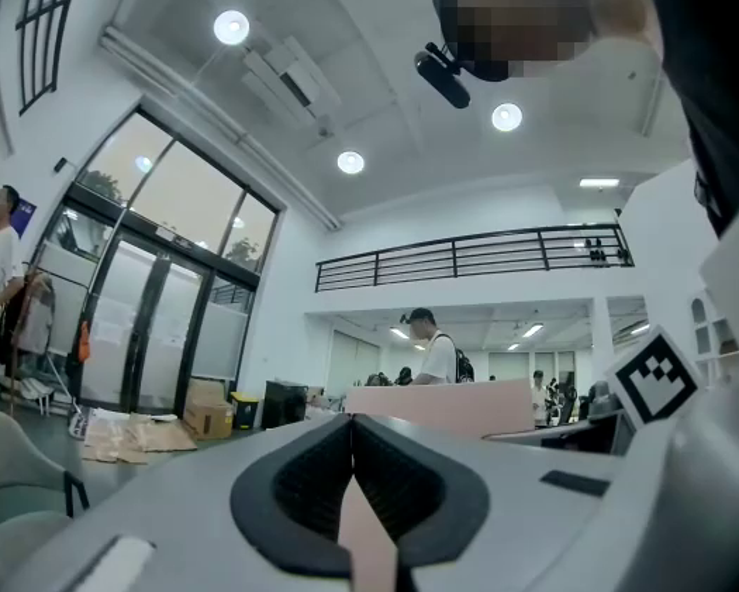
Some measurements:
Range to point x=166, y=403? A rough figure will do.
6ft

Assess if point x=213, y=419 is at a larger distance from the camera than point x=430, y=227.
No

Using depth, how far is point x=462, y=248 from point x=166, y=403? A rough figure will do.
17ft

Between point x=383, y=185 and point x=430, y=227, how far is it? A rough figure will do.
5ft

